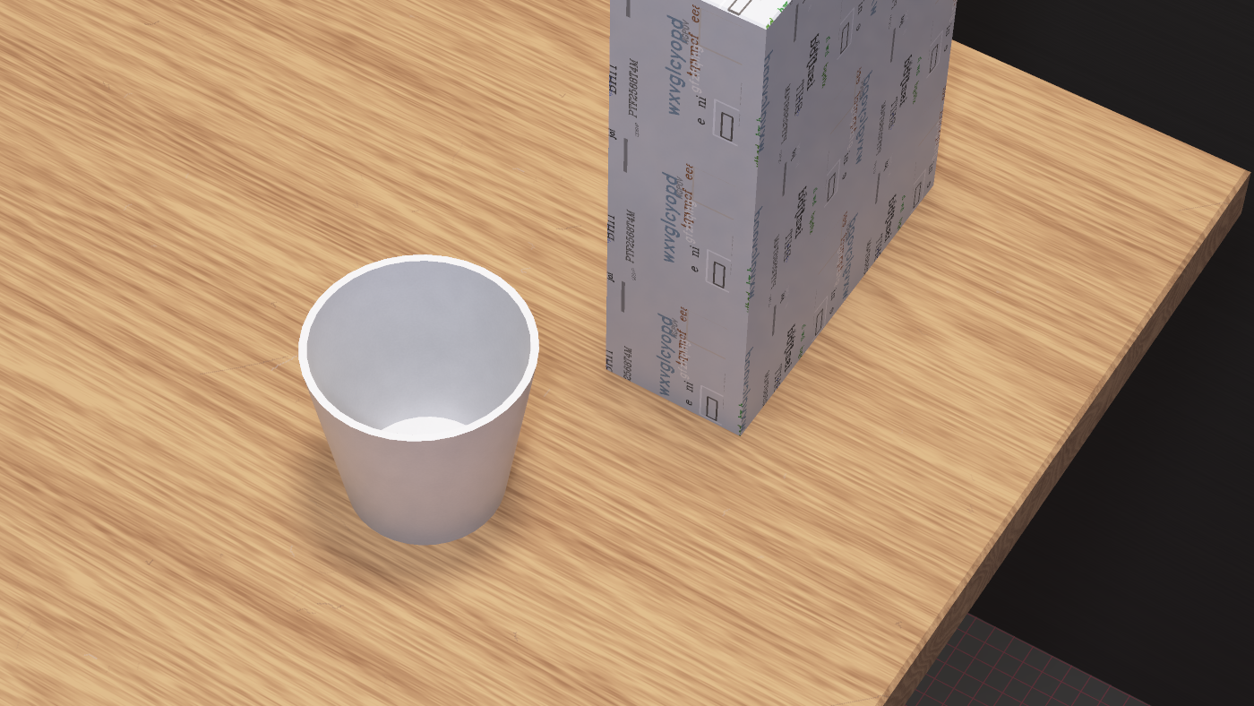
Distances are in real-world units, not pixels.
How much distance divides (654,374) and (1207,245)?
24.7 centimetres

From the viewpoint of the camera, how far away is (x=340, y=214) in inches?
53.40

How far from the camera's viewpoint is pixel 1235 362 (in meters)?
1.97

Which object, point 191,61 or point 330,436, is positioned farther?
point 191,61

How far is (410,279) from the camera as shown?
124.0cm

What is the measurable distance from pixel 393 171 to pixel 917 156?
217 mm

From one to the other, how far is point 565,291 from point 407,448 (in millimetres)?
167

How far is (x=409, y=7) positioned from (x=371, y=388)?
9.14 inches

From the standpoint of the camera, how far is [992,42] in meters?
1.90

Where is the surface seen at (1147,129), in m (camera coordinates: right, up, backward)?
(0.218, 0.094, -1.392)

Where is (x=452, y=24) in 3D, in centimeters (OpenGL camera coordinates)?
(-7.5, 14.1, -142.5)

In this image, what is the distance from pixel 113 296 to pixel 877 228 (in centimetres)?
30.7

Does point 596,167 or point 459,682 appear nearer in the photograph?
point 459,682

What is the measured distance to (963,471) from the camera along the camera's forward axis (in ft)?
4.19

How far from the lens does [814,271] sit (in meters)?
1.28

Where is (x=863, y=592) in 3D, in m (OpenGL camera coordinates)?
(0.089, -0.090, -1.241)

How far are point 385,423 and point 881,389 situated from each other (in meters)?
0.20

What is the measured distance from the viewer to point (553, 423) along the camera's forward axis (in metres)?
1.29

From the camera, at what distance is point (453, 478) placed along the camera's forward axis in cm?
121.0

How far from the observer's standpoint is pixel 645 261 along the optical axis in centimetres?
124.2
